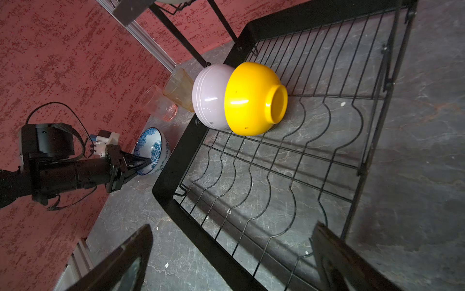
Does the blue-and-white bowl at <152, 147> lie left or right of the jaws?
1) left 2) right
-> 1)
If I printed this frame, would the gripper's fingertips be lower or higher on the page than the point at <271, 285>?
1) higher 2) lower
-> 1)
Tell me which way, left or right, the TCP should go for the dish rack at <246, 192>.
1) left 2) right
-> 2)
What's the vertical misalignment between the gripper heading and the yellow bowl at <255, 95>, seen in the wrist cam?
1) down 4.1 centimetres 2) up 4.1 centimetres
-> 2)
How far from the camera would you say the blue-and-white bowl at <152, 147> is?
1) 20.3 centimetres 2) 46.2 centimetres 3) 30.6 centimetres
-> 2)
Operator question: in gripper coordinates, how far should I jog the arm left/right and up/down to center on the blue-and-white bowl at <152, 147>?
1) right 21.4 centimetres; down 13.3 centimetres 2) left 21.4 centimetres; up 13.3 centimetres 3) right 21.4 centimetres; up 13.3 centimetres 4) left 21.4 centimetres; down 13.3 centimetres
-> 4)
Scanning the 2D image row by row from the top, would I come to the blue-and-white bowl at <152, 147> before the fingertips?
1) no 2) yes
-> 2)
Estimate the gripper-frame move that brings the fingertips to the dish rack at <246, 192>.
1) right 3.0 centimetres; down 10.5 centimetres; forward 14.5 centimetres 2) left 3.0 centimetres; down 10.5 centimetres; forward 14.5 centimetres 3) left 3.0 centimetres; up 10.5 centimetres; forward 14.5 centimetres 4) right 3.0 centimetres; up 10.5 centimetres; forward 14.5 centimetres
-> 1)
